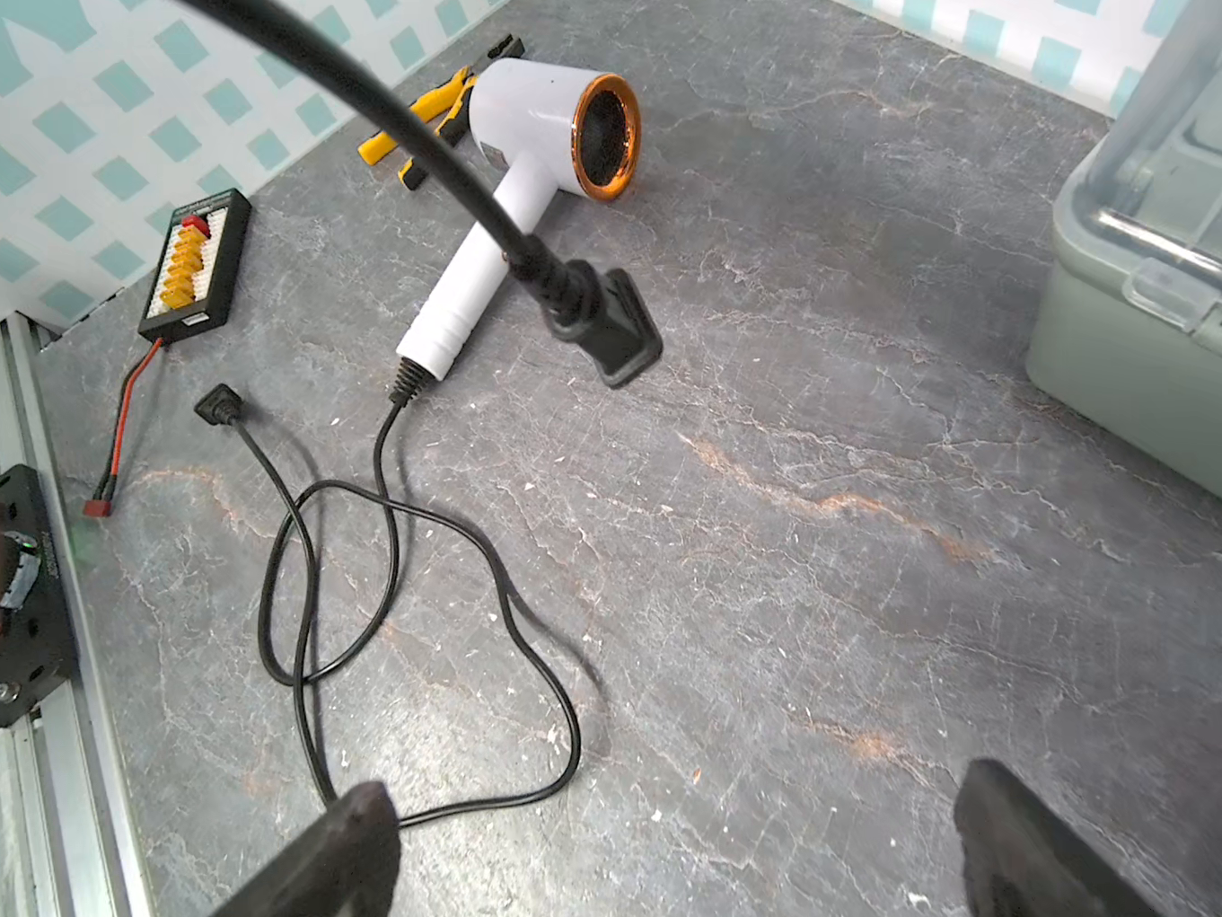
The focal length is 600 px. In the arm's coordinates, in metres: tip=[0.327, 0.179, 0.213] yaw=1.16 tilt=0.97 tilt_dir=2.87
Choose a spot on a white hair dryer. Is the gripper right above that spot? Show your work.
White hair dryer: pixel (537, 112)
Where the gripper would land: (754, 832)
Gap right in the picture ≈ -0.119 m
Gap up in the picture ≈ 0.402 m
Picture right, in the arm's axes = (cos(yaw), sin(yaw)) = (cos(1.16), sin(1.16)) = (0.399, 0.917)
Picture up, in the arm's axes = (-sin(yaw), cos(yaw)) = (-0.917, 0.399)
Move = gap right × picture right + gap up × picture up = -0.119 × (0.399, 0.917) + 0.402 × (-0.917, 0.399) = (-0.416, 0.051) m
New position = tip + move = (0.327, 0.179) + (-0.416, 0.051) = (-0.089, 0.230) m
Length of the move = √((-0.416)² + 0.051²) = 0.419 m
Lined up (within 0.02 m)? 0.419 ≥ 0.02, so no
